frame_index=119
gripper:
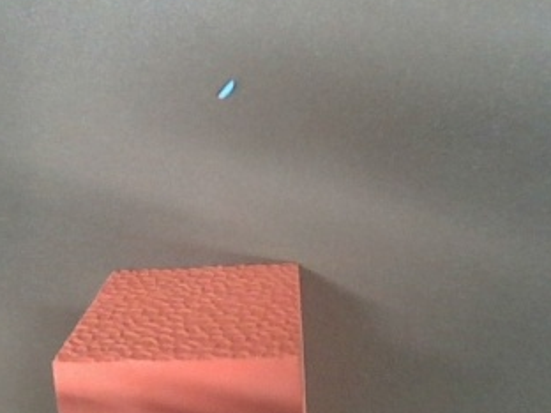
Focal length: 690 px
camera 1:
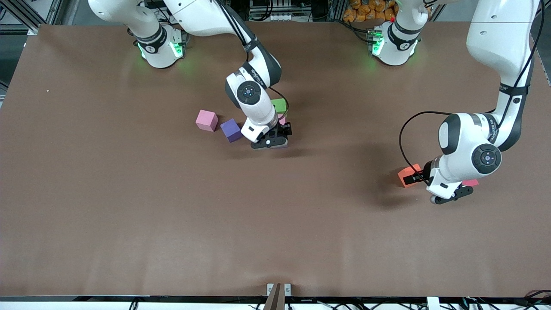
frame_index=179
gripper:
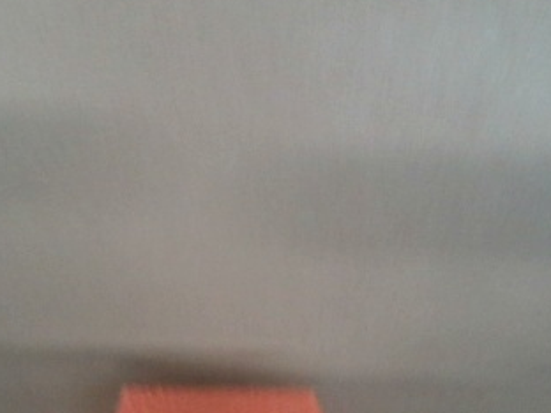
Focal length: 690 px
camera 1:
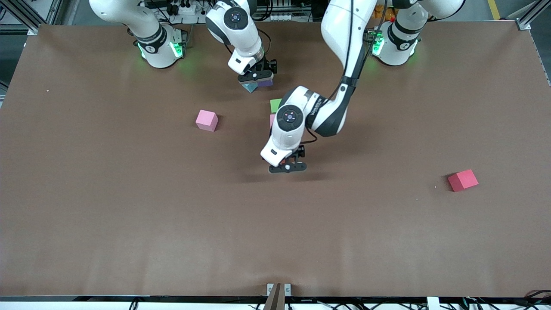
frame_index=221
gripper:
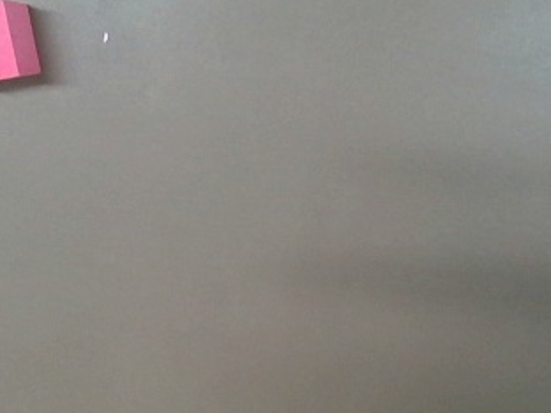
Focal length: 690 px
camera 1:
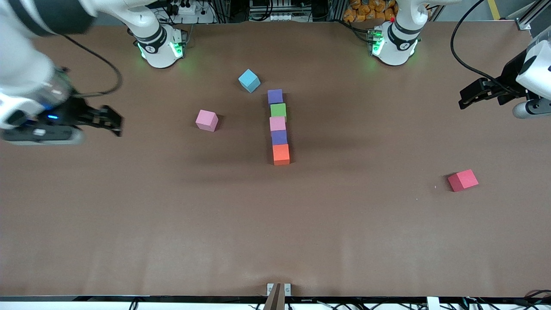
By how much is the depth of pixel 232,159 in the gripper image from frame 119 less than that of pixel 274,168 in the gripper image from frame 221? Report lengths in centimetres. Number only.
40.6
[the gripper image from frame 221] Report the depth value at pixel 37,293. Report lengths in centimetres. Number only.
62.8
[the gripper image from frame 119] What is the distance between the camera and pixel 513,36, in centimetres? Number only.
19.3
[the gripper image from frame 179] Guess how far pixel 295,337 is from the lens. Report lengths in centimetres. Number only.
21.2
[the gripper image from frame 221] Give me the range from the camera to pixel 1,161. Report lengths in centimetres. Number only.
60.0
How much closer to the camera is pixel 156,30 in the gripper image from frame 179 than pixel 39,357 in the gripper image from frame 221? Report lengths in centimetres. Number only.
44.8
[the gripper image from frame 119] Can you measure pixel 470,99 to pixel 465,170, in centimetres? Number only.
2.1
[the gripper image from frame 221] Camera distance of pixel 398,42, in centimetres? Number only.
59.1
